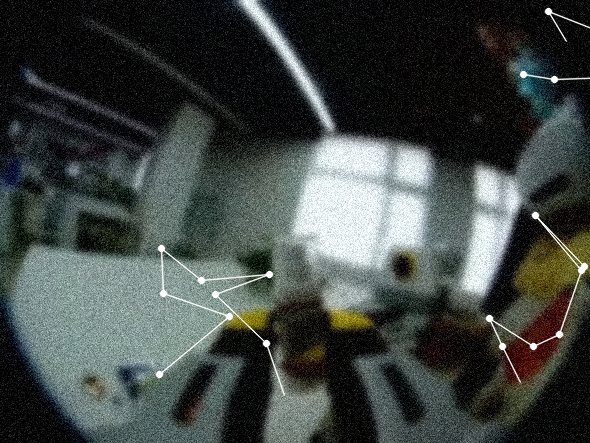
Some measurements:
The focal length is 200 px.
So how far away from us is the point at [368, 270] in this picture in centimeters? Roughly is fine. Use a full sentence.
The camera is separated from the point at [368, 270] by 229 centimeters.
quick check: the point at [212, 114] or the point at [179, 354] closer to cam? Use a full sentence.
Comparing the point at [212, 114] and the point at [179, 354], the smaller distance from the camera belongs to the point at [179, 354].
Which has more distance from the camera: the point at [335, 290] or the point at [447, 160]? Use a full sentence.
Seen from the camera, of the point at [447, 160] and the point at [335, 290] the further one is the point at [447, 160].
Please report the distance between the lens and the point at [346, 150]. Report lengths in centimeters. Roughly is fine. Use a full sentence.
The camera sees the point at [346, 150] at a depth of 269 centimeters.
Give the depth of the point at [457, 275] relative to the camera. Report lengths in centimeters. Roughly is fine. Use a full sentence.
In this image, the depth of the point at [457, 275] is roughly 178 centimeters.
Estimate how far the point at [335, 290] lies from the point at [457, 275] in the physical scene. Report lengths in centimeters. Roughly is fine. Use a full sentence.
The point at [457, 275] and the point at [335, 290] sit about 171 centimeters from each other.
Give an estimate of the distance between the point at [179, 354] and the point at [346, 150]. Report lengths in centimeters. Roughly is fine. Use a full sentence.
distance from the point at [179, 354] to the point at [346, 150] is roughly 290 centimeters
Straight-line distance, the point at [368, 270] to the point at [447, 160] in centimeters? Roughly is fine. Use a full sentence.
The vector from the point at [368, 270] to the point at [447, 160] has a length of 192 centimeters.
